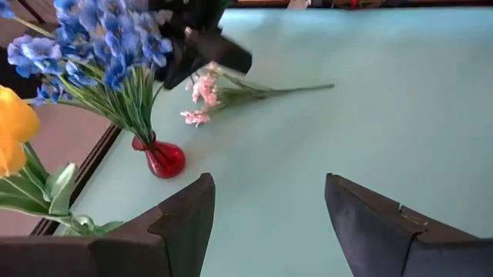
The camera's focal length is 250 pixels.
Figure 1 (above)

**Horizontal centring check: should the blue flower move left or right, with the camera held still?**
right

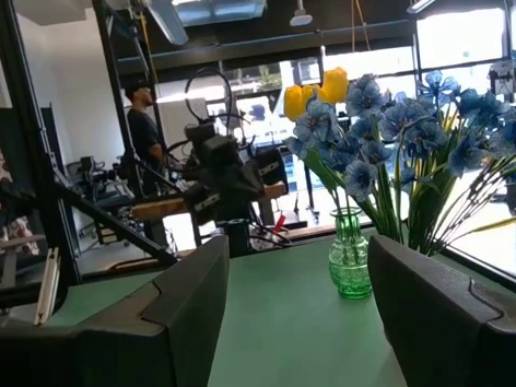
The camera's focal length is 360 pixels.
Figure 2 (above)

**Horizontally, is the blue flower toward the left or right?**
right

